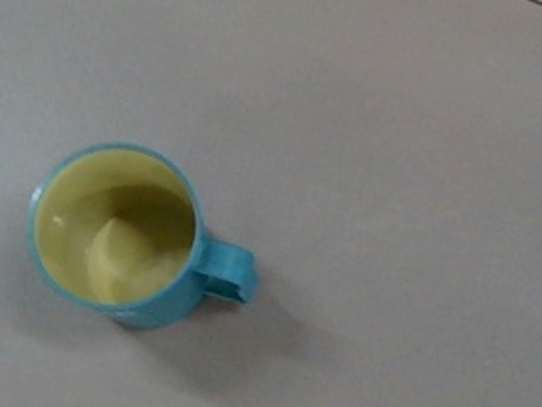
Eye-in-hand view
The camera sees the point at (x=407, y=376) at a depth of 44 cm.
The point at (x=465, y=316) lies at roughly 45 cm from the camera.
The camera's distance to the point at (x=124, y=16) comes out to 52 cm.
